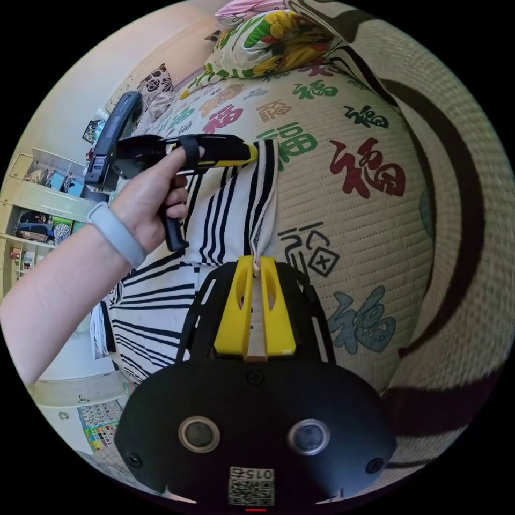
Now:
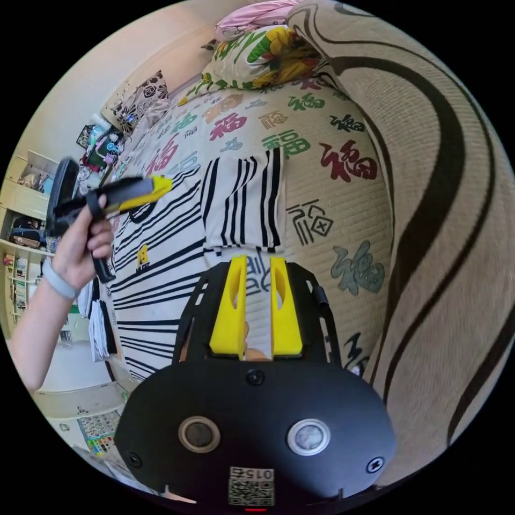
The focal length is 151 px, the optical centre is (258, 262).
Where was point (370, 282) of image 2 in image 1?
[374, 341]
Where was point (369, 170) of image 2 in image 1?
[395, 183]
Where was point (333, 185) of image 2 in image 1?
[345, 201]
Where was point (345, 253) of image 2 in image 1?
[349, 302]
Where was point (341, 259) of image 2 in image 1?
[343, 310]
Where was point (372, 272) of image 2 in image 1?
[380, 328]
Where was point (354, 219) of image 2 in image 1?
[369, 254]
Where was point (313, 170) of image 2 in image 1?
[319, 179]
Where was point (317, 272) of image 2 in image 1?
hidden
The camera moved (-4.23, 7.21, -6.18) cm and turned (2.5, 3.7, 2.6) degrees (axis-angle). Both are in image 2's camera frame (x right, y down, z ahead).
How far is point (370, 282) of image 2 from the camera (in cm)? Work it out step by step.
In image 1: (374, 341)
Lens distortion: too large to triangulate
Estimated depth ≈ 22.2 cm
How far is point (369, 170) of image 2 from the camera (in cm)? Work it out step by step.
In image 1: (395, 183)
Lens distortion: too large to triangulate
Estimated depth ≈ 24.3 cm
